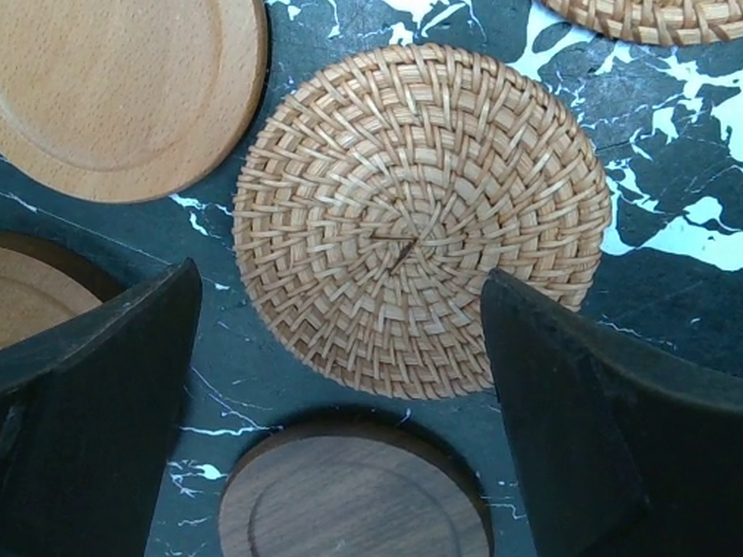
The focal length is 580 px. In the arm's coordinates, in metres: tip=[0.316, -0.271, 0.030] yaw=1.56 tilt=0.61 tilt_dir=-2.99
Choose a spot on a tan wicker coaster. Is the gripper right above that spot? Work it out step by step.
Tan wicker coaster: at (416, 169)
Spot straight below the gripper: (341, 272)
Gap right in the image ≈ 0.020 m
Gap up in the image ≈ 0.028 m
Image right, in the arm's axes = (cos(yaw), sin(yaw)) = (cos(1.56), sin(1.56)) = (0.011, 1.000)
Image up, in the arm's axes = (-sin(yaw), cos(yaw)) = (-1.000, 0.011)
Move = gap right * image right + gap up * image up = 0.020 * (0.011, 1.000) + 0.028 * (-1.000, 0.011) = (-0.028, 0.020) m
New position = tip + move = (0.316, -0.271) + (-0.028, 0.020) = (0.288, -0.251) m
Distance to move = sqrt((-0.028)^2 + 0.020^2) = 0.034 m
Lined up (within 0.02 m)? 0.034 >= 0.02, so no
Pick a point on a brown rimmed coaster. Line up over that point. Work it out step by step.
Brown rimmed coaster: at (102, 25)
Spot straight below the gripper: (341, 272)
Gap right in the image ≈ -0.062 m
Gap up in the image ≈ 0.064 m
Image right, in the arm's axes = (cos(yaw), sin(yaw)) = (cos(1.56), sin(1.56)) = (0.011, 1.000)
Image up, in the arm's axes = (-sin(yaw), cos(yaw)) = (-1.000, 0.011)
Move = gap right * image right + gap up * image up = -0.062 * (0.011, 1.000) + 0.064 * (-1.000, 0.011) = (-0.065, -0.061) m
New position = tip + move = (0.316, -0.271) + (-0.065, -0.061) = (0.251, -0.332) m
Distance to move = sqrt((-0.065)^2 + (-0.061)^2) = 0.089 m
Lined up before moving (within 0.02 m)? 0.089 >= 0.02, so no
